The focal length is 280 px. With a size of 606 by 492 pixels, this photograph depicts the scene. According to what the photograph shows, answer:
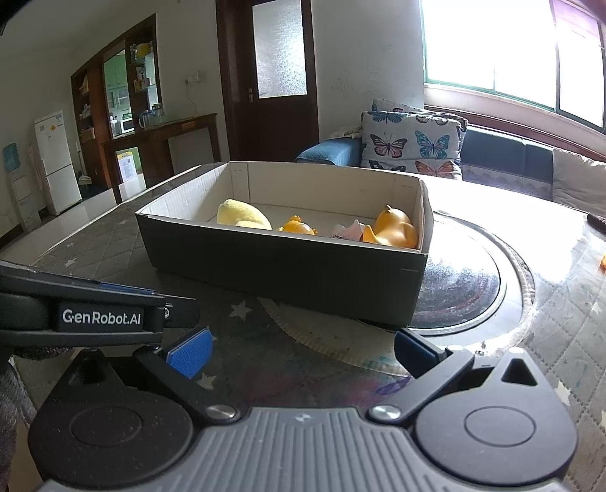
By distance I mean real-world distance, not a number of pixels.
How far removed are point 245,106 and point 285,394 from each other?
2668mm

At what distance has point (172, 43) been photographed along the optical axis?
6.208ft

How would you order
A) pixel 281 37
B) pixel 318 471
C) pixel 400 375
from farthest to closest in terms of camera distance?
pixel 281 37, pixel 400 375, pixel 318 471

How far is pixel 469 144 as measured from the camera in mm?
1473

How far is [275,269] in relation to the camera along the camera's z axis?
0.724ft

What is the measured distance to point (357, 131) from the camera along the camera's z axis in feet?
5.584

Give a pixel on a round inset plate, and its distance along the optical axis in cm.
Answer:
(466, 288), 24.8 cm

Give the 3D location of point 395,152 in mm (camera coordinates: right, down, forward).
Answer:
(528, -637, 1479)

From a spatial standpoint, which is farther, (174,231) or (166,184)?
(166,184)

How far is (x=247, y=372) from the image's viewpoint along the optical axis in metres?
0.185

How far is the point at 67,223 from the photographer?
2556 mm

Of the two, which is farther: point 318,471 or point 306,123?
point 306,123

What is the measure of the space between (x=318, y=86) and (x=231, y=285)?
2044mm

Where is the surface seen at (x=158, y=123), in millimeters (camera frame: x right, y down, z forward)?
(-1393, -1339, 2202)

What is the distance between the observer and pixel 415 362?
0.348 ft

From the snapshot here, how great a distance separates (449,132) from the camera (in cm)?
134.1

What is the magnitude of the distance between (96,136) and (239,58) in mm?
2532

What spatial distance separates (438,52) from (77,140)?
15.583 ft
